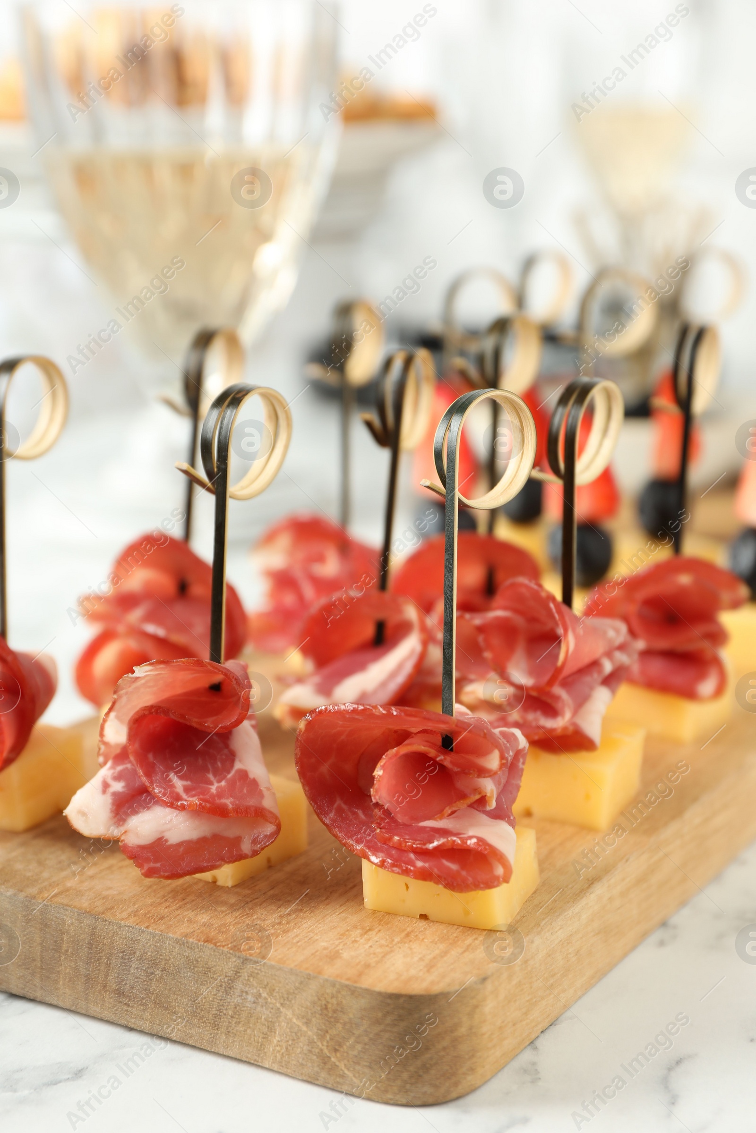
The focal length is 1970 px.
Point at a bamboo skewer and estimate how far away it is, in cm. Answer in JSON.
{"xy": [482, 502], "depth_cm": 32.7}
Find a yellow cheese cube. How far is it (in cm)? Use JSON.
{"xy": [456, 903], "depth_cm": 32.6}
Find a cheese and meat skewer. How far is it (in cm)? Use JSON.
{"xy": [431, 762], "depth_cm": 33.2}
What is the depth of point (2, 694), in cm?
35.7
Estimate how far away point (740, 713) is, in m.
0.425
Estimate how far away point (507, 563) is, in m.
0.413
